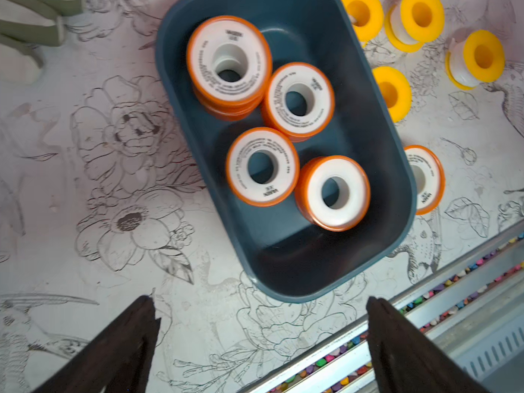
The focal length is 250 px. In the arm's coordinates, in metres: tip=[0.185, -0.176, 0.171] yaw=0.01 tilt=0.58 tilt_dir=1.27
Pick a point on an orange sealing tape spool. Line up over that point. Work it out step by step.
Orange sealing tape spool: pixel (338, 216)
Where the gripper would land: (240, 251)
Offset right in the picture ≈ 0.100 m
Offset up in the picture ≈ 0.020 m
Picture right, in the arm's axes = (cos(yaw), sin(yaw)) = (cos(0.01), sin(0.01)) = (1.000, 0.010)
Picture up, in the arm's axes = (-sin(yaw), cos(yaw)) = (-0.010, 1.000)
Move = offset right · picture right + offset up · picture up = 0.100 · (1.000, 0.010) + 0.020 · (-0.010, 1.000) = (0.100, 0.021) m
New position = tip + move = (0.185, -0.176) + (0.100, 0.021) = (0.285, -0.155) m
Distance to move = √(0.100² + 0.021²) = 0.102 m
Already lined up (within 0.02 m)? 0.102 ≥ 0.02, so no
